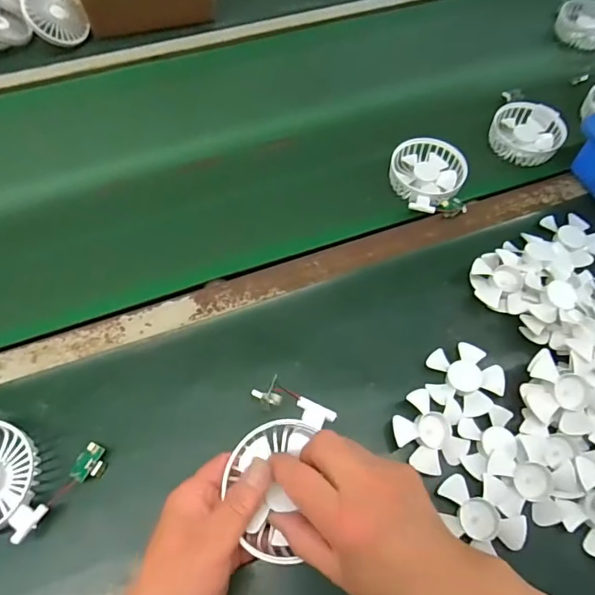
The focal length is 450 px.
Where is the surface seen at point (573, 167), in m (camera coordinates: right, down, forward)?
(0.349, -0.165, 0.574)

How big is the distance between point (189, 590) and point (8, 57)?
76.4 cm

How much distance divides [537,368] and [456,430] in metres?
0.091

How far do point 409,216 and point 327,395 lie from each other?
247 millimetres

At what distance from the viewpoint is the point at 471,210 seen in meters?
0.543

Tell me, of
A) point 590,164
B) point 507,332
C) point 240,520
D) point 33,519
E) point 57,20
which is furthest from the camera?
point 57,20

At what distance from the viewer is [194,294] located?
480mm

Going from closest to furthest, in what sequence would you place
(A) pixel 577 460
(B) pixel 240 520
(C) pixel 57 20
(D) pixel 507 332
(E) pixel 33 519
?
(B) pixel 240 520 → (E) pixel 33 519 → (A) pixel 577 460 → (D) pixel 507 332 → (C) pixel 57 20

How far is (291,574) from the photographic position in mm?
361

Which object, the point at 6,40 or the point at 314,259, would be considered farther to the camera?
the point at 6,40

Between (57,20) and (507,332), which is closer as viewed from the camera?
(507,332)

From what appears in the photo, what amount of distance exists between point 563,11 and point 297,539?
0.888 m

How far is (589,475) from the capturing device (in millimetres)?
384

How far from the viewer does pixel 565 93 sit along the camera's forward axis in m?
0.678

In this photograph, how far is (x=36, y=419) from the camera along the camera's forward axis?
406 millimetres

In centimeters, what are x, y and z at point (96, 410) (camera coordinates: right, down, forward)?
(-18.6, 10.4, 41.8)

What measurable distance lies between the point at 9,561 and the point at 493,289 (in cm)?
49.4

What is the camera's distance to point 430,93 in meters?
0.642

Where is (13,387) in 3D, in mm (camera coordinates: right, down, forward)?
(-261, 82, 417)

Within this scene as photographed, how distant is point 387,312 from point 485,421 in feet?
0.450

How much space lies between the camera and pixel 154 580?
258 millimetres

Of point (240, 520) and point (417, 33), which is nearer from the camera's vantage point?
point (240, 520)

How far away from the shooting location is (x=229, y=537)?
26.8cm
